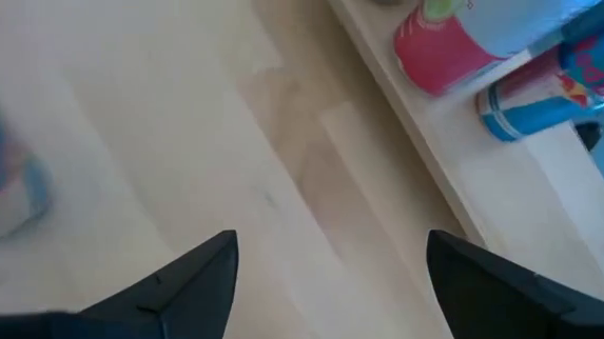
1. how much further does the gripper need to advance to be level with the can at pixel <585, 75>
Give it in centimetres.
About 12.1 centimetres
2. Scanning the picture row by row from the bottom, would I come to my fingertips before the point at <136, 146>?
Yes
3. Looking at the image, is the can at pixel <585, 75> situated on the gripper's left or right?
Right
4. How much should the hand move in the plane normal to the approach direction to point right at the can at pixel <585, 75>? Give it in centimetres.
Right: 15.7 centimetres, up: 4.7 centimetres
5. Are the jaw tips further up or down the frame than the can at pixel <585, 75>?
Down
